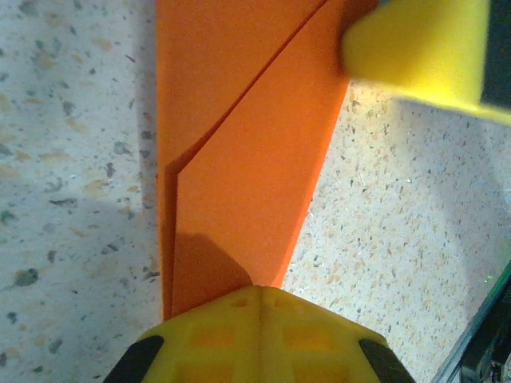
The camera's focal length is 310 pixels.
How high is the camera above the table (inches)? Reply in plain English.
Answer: The camera is at 2.7 inches.
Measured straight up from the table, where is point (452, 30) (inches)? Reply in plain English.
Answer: It's 1.3 inches up.
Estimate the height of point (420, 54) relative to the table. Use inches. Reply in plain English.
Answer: It's 1.0 inches up.
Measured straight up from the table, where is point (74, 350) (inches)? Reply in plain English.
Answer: It's 0.0 inches up.
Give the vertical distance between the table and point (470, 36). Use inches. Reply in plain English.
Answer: Its height is 1.5 inches.
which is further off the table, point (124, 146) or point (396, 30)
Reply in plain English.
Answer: It's point (396, 30).
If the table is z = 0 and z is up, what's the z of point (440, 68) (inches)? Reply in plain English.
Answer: It's 1.2 inches up.
